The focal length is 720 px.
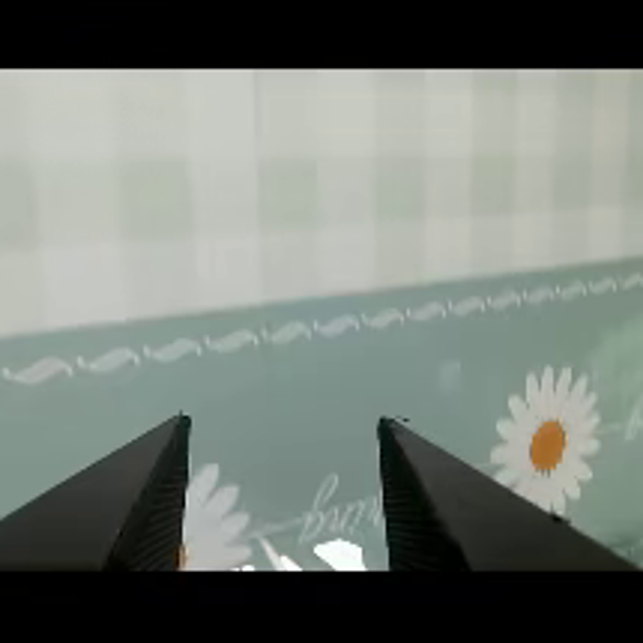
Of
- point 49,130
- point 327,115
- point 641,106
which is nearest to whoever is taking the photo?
point 49,130

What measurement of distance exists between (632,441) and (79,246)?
480 mm

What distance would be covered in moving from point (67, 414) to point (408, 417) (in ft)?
0.71

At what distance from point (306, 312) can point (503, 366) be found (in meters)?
0.17

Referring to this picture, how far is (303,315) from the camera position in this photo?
413mm

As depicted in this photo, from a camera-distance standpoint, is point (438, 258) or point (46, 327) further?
point (438, 258)

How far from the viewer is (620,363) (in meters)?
0.58

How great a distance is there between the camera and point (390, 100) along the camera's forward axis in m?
0.42

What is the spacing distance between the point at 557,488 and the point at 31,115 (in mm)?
455

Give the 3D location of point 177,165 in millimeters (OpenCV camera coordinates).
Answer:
(-72, -78, 359)

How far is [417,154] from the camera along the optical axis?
43.8cm

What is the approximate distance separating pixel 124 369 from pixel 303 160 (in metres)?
0.15

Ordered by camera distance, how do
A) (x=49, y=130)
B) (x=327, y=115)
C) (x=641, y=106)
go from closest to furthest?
(x=49, y=130) < (x=327, y=115) < (x=641, y=106)

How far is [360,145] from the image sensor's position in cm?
41.5

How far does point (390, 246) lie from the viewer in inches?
17.27

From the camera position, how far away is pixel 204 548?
1.308 feet

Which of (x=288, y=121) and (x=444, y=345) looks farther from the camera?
(x=444, y=345)

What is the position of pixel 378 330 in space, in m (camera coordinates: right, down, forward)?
(0.035, 0.006, 0.444)

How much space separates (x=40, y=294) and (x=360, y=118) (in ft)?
0.66

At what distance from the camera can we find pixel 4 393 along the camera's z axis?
1.083 feet

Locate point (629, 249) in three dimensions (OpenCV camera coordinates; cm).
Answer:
(23.7, -5.5, 56.3)

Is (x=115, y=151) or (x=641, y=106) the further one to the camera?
(x=641, y=106)

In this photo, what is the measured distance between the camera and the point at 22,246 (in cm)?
32.5
